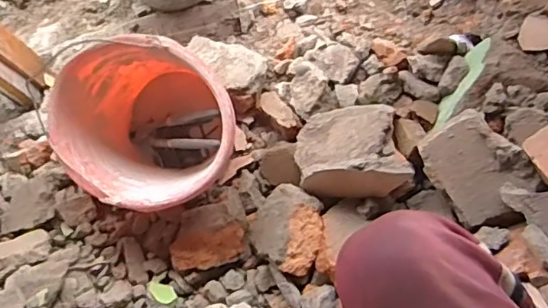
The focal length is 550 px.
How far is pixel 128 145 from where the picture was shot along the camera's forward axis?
940 millimetres

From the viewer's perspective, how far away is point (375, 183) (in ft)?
2.701

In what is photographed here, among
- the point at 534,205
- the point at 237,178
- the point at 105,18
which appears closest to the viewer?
the point at 534,205

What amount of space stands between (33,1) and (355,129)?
2.393 ft

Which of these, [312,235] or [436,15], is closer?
[312,235]

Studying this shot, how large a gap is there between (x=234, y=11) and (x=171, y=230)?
0.435 m

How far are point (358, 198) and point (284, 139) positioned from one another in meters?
0.167

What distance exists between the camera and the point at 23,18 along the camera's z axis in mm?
1170

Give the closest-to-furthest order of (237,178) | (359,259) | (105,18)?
(359,259)
(237,178)
(105,18)

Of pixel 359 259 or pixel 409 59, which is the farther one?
pixel 409 59

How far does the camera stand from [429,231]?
1.480 ft

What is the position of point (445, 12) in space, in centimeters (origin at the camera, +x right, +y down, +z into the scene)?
(33.8, -27.7, 103.7)

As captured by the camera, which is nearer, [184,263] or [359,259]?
[359,259]

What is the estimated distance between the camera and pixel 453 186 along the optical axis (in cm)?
81.1

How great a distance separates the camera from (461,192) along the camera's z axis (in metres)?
0.809

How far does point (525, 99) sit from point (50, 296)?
75.4 centimetres

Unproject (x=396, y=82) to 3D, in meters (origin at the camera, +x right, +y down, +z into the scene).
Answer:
(0.214, -0.124, 0.928)

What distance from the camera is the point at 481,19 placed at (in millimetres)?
966

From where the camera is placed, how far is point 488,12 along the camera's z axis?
96.4 centimetres

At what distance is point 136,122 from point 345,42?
38.8 centimetres

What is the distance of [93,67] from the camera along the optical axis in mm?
837

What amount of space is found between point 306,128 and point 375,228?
18.00 inches

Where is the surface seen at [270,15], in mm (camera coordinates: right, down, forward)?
(0, -264, 1060)
